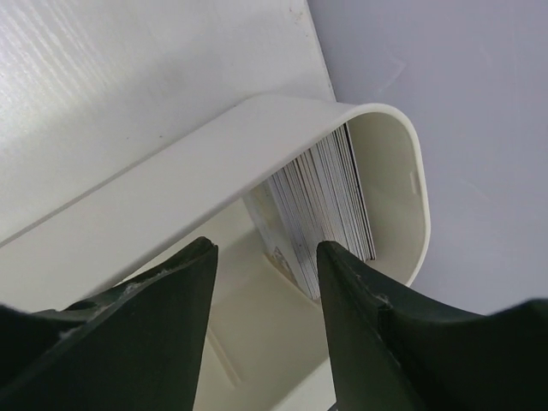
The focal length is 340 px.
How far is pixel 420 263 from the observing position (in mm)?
169

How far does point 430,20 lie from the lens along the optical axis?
0.18 metres

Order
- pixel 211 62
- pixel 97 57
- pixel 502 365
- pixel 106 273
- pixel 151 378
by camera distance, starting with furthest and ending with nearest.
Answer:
1. pixel 211 62
2. pixel 97 57
3. pixel 106 273
4. pixel 151 378
5. pixel 502 365

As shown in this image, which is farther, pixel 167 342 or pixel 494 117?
pixel 494 117

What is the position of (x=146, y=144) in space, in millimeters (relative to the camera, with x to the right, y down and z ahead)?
(-59, -28, 157)

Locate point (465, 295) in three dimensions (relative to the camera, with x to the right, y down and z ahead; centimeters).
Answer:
(17.4, 8.4, 30.0)

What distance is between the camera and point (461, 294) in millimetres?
302

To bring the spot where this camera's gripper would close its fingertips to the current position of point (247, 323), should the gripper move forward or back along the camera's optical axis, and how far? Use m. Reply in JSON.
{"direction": "forward", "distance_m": 0.036}

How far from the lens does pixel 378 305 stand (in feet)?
0.24

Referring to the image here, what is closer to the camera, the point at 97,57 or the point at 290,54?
the point at 97,57

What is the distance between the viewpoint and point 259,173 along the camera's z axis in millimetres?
105

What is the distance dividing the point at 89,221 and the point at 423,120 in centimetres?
19.9

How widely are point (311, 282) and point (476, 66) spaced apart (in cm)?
14.2

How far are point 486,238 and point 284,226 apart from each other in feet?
0.57

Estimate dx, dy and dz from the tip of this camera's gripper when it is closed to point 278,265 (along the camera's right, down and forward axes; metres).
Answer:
(0.007, 0.018, 0.052)

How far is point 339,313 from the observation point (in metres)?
0.10

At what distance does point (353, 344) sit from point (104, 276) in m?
0.07

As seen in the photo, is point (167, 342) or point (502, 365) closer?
point (502, 365)

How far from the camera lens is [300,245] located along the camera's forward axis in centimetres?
16.1

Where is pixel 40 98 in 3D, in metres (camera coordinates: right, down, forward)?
(-0.091, -0.041, 0.131)

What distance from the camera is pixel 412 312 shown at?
0.07 meters

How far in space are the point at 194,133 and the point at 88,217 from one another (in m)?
0.06

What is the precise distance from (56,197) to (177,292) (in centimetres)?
9.3

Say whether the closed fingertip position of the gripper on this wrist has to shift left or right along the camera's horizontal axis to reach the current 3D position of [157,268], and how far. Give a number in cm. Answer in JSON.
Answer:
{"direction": "left", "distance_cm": 3.2}

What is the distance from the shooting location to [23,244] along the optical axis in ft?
0.43

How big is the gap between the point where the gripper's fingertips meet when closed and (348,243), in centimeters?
4.7

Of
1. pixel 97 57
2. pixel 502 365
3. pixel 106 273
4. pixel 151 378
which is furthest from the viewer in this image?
pixel 97 57
